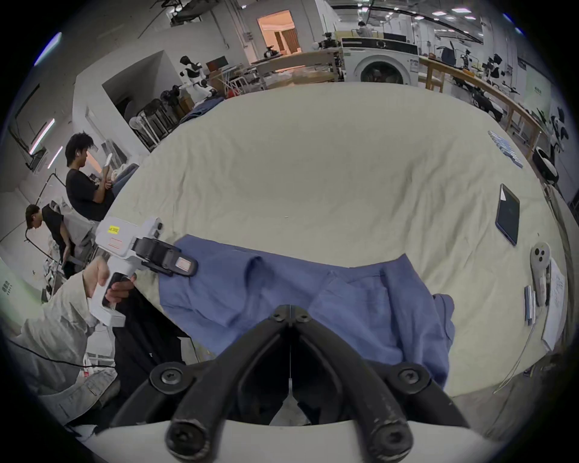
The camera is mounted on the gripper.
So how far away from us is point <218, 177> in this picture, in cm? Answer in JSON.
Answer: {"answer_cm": 40.6}
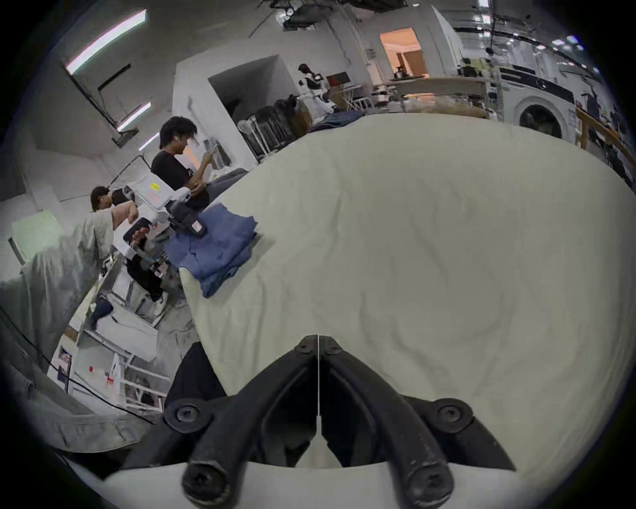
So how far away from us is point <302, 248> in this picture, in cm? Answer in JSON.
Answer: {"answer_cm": 32.5}
